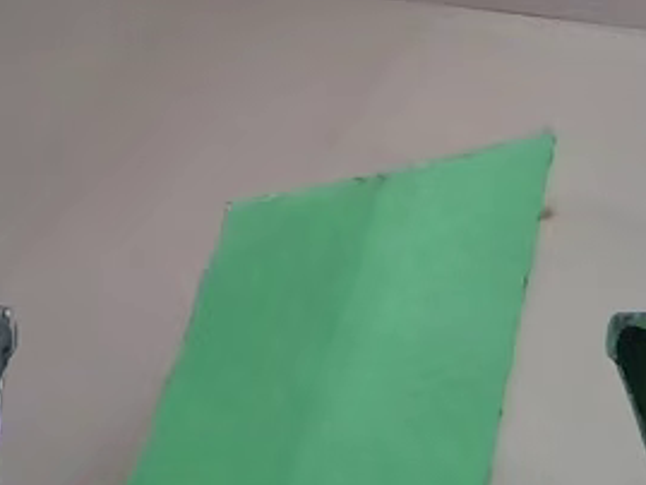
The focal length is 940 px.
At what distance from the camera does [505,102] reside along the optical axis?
23.3 cm

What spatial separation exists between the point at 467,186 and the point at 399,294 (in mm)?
32

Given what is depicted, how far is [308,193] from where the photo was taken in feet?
0.736

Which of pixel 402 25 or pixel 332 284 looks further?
pixel 402 25

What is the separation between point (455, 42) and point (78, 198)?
11.2cm

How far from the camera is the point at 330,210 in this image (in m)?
0.218

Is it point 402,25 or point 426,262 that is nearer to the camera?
point 426,262

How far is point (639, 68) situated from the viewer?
0.227 m

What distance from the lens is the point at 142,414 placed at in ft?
0.669

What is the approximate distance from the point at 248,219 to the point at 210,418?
0.054m

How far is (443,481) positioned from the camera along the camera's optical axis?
175mm

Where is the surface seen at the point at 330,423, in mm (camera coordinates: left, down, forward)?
(-1, 35, 184)

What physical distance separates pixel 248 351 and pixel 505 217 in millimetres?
62

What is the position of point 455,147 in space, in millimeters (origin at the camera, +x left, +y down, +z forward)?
(-31, -23, 227)

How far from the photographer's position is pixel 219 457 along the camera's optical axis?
0.609 feet

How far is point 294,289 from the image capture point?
0.206 metres

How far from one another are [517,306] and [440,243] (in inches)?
0.85

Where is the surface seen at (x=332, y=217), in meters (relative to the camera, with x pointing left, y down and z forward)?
(-0.002, -0.006, 0.216)

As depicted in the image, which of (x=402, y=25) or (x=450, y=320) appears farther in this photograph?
(x=402, y=25)

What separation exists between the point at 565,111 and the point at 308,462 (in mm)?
104

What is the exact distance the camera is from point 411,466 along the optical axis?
17.7 cm
